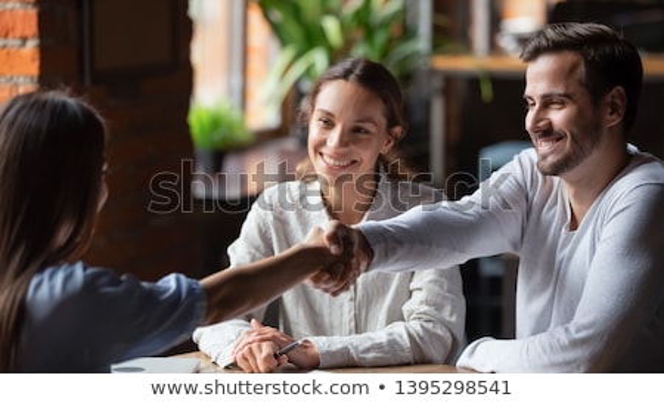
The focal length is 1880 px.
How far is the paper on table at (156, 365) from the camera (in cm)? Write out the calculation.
Endpoints: (112, 365), (199, 365)
Physical size: about 12.4 cm
Size in pixels = 199 - 112 = 87 px
Distance from the camera = focal length * physical size / size in pixels = 1880 * 12.4 / 87 = 268.0 cm
